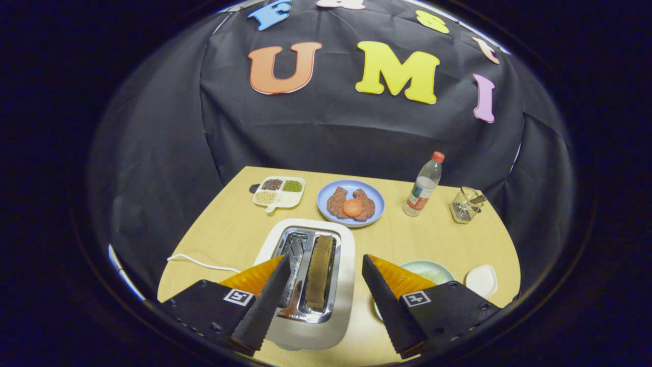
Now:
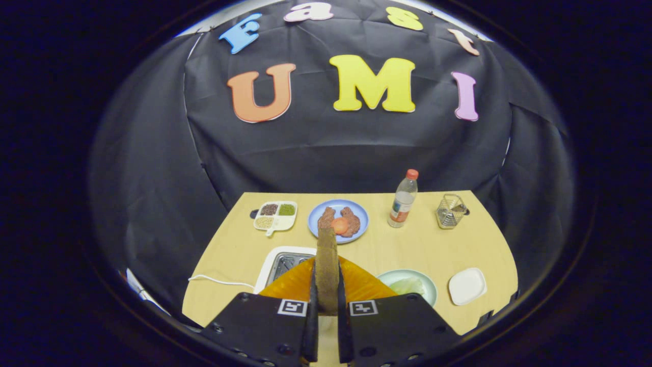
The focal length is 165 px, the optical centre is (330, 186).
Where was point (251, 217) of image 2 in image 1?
[251, 191]
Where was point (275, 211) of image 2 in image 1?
[279, 186]
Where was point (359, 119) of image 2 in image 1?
[380, 103]
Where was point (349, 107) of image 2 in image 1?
[371, 89]
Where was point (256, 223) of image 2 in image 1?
[256, 198]
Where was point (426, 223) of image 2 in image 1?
[442, 215]
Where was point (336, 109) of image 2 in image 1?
[357, 90]
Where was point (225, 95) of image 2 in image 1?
[243, 66]
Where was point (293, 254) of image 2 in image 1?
[307, 228]
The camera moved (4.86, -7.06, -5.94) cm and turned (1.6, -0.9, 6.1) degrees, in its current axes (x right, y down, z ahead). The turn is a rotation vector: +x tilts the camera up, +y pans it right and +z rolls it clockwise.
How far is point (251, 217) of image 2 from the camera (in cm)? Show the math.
Match in image 1: (251, 191)
Lens distortion: too large to triangulate
Depth by eye ≈ 56.8 cm
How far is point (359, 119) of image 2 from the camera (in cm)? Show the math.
Match in image 1: (380, 103)
Lens distortion: too large to triangulate
Depth by eye ≈ 63.2 cm
